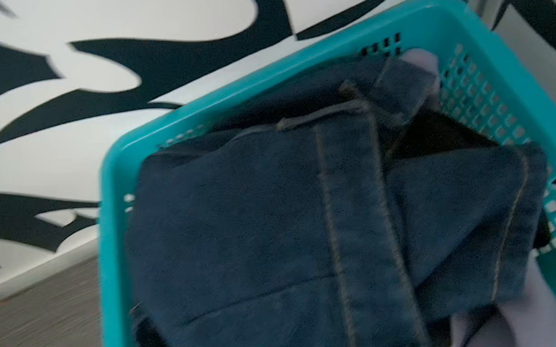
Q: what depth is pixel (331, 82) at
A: 27.5 centimeters
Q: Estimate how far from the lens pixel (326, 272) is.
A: 18.3 centimeters
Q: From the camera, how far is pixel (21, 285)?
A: 45.3 centimeters
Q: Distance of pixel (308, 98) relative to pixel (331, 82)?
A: 2.3 centimeters
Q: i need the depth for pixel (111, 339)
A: 24.1 centimeters
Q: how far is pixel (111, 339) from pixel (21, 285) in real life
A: 30.8 centimeters
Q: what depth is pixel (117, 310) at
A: 24.9 centimeters
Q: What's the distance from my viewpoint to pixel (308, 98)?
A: 28.2 centimeters
